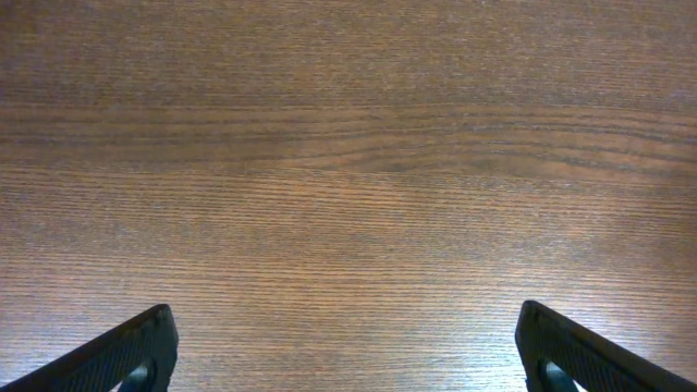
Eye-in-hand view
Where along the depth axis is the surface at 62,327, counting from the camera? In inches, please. roughly 7.2 in
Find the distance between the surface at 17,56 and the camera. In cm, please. roughly 19.5 cm
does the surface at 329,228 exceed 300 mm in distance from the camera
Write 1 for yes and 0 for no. 0
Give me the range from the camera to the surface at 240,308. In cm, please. roughly 19.1 cm
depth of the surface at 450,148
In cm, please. roughly 20.7 cm
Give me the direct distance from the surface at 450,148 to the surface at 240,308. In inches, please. roughly 5.9 in
